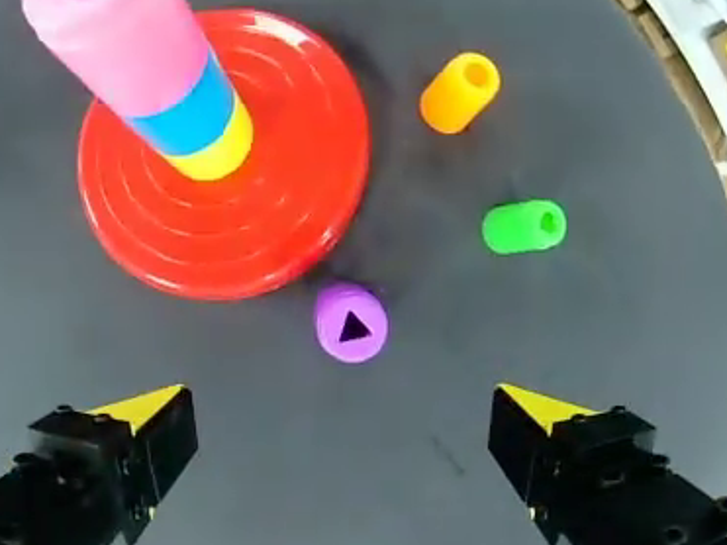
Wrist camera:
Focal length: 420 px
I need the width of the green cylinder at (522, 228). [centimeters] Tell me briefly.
The width of the green cylinder at (522, 228) is 2.6 cm.
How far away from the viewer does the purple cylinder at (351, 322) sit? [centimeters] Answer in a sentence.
Measured from the camera, the purple cylinder at (351, 322) is 18.1 cm away.
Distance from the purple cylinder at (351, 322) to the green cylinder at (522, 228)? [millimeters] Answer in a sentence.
The actual distance between the green cylinder at (522, 228) and the purple cylinder at (351, 322) is close to 98 mm.
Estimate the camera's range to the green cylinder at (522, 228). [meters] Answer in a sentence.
The range from the camera to the green cylinder at (522, 228) is 0.199 m.
